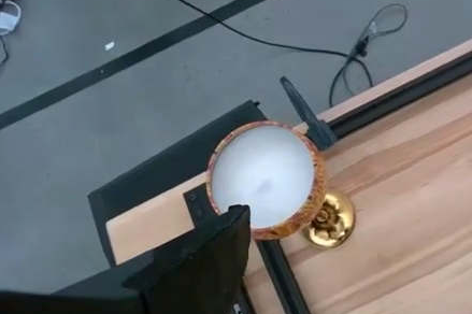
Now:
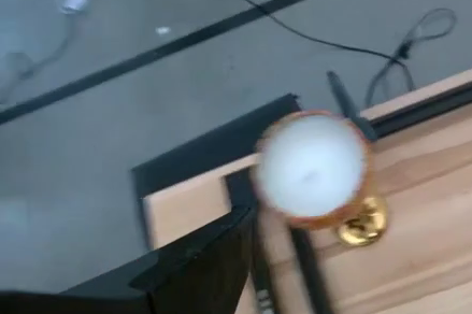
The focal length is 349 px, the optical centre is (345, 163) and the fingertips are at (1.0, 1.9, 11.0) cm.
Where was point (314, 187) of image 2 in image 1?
[269, 197]
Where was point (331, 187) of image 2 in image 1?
[287, 195]
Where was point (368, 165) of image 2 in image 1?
[318, 170]
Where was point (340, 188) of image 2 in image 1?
[295, 195]
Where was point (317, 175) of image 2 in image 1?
[272, 185]
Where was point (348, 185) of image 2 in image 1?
[304, 191]
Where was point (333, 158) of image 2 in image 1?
[286, 166]
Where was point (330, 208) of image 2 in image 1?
[287, 216]
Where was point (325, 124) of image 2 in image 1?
[273, 134]
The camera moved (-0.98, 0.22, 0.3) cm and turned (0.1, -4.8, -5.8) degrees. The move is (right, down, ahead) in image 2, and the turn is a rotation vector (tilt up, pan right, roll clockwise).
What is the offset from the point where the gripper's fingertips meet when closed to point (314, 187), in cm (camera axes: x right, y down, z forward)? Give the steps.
Same point in image 1: (269, 197)
Lens distortion: small
Corrected for the turn = (269, 197) rotated by (-0.1, 4.8, 5.8) degrees = (296, 191)
Parallax in x = 296 − 314 = -18 px
Pixels from centre = 296 − 345 = -49 px
Depth = (focal length × move right − pixels from centre × move ahead) / parallax = (349 × (-0.98) − (-49) × 0.3) / (-18) = (-342.02 − (-14.7)) / (-18) = -327.32 / (-18) = 18.2 cm
Right of the camera = (x − centre x) × depth / focal length = (314 − 345) × 18.2 / 349 = -1.6 cm
Down from the camera = (y − centre y) × depth / focal length = (187 − 163) × 18.2 / 349 = 1.3 cm
From the fingertips = (right, down, depth) − fingertips = (-1.6, 1.3, 18.2) − (1.0, 1.9, 11.0) = (-2.6, -0.6, 7.2) cm
Is that point where the fingertips would close? no
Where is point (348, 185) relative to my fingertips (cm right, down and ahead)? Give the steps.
Same point in image 1: (304, 191)
Lens distortion: small, but the point shifts too little to triangulate reliably
Estimated depth ≈ 17.4 cm
Right of the camera = (x − centre x) × depth / focal length = (348 − 345) × 17.4 / 349 = 0.1 cm
Down from the camera = (y − centre y) × depth / focal length = (185 − 163) × 17.4 / 349 = 1.1 cm
From the fingertips = (right, down, depth) − fingertips = (0.1, 1.1, 17.4) − (1.0, 1.9, 11.0) = (-0.9, -0.8, 6.4) cm
Is that point where the fingertips would close? no
